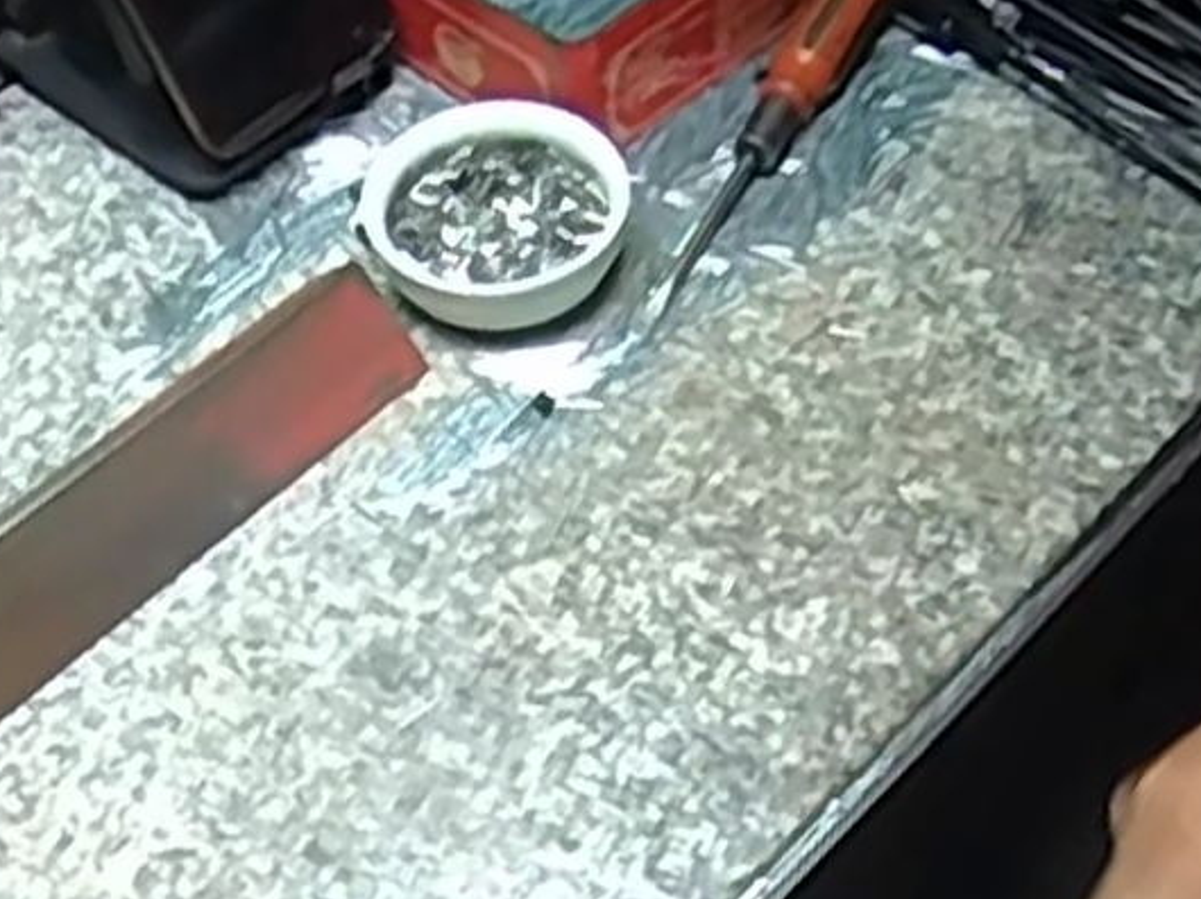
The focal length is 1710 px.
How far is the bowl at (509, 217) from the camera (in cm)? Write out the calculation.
Opposite edges: (352, 215), (630, 213)
Real span ≈ 7.8 cm
Span in the image = √((630 − 352)² + (215 − 213)²) = 278 px
Distance from the camera = focal length × real span ÷ span in the image = 1710 × 7.8 ÷ 278 = 48.0 cm
